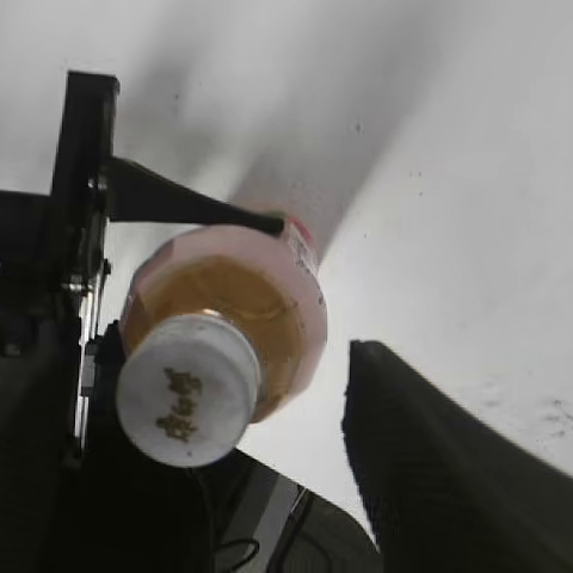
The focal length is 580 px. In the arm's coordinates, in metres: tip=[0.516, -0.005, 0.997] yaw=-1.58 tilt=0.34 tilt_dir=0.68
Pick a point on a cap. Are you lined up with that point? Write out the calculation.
Cap: pixel (185, 387)
Where the gripper would land: (208, 387)
Gap right in the picture ≈ -0.005 m
Gap up in the picture ≈ 0.001 m
Picture right, in the arm's axes = (cos(yaw), sin(yaw)) = (cos(-1.58), sin(-1.58)) = (-0.009, -1.000)
Picture up, in the arm's axes = (-sin(yaw), cos(yaw)) = (1.000, -0.009)
Move = gap right × picture right + gap up × picture up = -0.005 × (-0.009, -1.000) + 0.001 × (1.000, -0.009) = (0.001, 0.005) m
Target = tip + move = (0.516, -0.005) + (0.001, 0.005) = (0.517, 0.000) m
Distance to move = √(0.001² + 0.005²) = 0.005 m
Lined up (within 0.02 m)? 0.005 < 0.02, so yes
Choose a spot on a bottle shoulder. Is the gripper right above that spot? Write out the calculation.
Bottle shoulder: pixel (289, 305)
Where the gripper would land: (208, 387)
Gap right in the picture ≈ 0.013 m
Gap up in the picture ≈ 0.008 m
Picture right, in the arm's axes = (cos(yaw), sin(yaw)) = (cos(-1.58), sin(-1.58)) = (-0.009, -1.000)
Picture up, in the arm's axes = (-sin(yaw), cos(yaw)) = (1.000, -0.009)
Move = gap right × picture right + gap up × picture up = 0.013 × (-0.009, -1.000) + 0.008 × (1.000, -0.009) = (0.008, -0.013) m
Target = tip + move = (0.516, -0.005) + (0.008, -0.013) = (0.524, -0.018) m
Distance to move = √(0.008² + (-0.013)²) = 0.015 m
Lined up (within 0.02 m)? 0.015 < 0.02, so yes
